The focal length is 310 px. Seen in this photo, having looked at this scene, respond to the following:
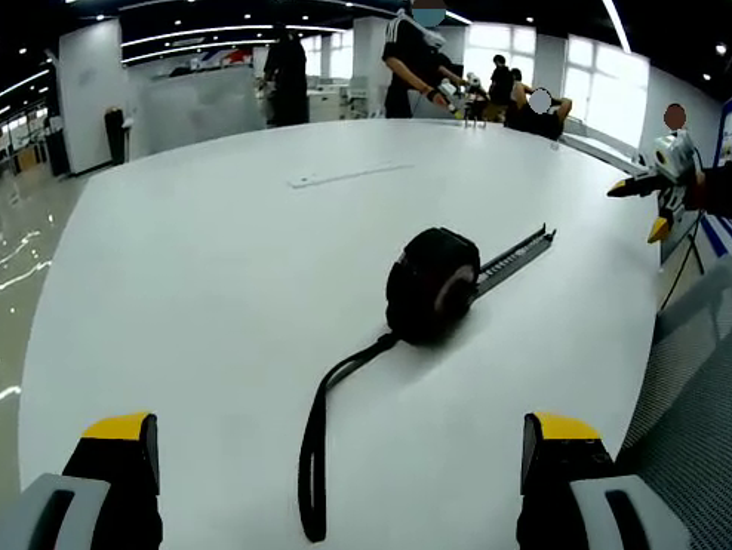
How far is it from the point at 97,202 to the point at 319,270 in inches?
23.10

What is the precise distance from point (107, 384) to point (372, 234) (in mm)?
353

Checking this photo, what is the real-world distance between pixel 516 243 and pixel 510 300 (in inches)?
5.63

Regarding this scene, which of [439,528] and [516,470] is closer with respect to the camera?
[439,528]

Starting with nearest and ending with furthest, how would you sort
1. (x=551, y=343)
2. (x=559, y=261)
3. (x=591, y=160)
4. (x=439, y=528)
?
(x=439, y=528), (x=551, y=343), (x=559, y=261), (x=591, y=160)

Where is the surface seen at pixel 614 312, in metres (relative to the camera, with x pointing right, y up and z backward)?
(0.324, -0.048, -0.312)

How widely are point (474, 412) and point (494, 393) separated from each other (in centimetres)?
2.7

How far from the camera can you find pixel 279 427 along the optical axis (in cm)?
19.6

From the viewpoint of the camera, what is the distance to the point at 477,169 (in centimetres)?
72.8

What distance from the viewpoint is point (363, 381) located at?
235 mm

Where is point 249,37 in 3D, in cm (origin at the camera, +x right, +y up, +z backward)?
(-230.3, 484.1, -471.8)

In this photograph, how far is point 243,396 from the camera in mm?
212

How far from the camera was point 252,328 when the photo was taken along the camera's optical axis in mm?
267

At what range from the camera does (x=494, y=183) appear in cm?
65.6

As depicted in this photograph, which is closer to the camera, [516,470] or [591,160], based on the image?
[516,470]

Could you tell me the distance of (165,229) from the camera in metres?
0.40

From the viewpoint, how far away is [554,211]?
1.848 ft

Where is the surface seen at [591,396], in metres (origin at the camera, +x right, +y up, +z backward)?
(0.210, -0.112, -0.218)

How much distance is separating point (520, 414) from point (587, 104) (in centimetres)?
576.8

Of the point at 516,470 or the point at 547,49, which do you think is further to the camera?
the point at 547,49

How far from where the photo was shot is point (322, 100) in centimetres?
311.8

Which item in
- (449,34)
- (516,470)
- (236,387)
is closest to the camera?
(516,470)

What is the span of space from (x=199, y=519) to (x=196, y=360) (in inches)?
5.32
